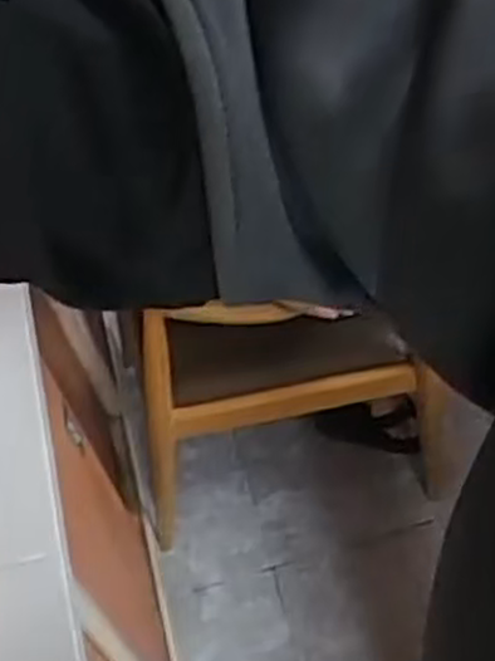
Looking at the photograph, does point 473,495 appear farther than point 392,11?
Yes

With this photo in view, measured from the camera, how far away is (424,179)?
0.961 ft

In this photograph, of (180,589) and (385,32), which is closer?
(385,32)

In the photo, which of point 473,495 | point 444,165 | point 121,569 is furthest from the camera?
point 121,569

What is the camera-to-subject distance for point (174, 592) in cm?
163.1

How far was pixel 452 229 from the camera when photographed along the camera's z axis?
29.9 centimetres

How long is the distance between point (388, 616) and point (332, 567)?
0.134 m

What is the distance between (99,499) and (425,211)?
1.296m

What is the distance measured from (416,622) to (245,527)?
0.351m

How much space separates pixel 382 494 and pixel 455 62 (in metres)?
1.484

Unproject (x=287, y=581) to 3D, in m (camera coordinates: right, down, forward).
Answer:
(0.068, 0.432, 1.636)

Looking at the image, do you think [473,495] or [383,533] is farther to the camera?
[383,533]

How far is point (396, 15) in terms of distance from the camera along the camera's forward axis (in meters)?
0.297

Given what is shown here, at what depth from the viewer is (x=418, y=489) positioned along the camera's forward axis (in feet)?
5.581

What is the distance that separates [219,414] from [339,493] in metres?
0.449

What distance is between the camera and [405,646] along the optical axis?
151.2 centimetres

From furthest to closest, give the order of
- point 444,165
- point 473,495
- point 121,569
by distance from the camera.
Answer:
1. point 121,569
2. point 473,495
3. point 444,165

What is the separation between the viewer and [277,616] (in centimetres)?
159.5

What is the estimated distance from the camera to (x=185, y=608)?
5.304 ft

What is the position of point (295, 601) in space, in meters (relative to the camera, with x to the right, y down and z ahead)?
(0.082, 0.460, 1.611)

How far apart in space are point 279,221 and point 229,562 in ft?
4.671

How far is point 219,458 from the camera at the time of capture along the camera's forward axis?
5.776ft

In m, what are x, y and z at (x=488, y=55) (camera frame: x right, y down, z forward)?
(0.070, -0.080, 0.289)
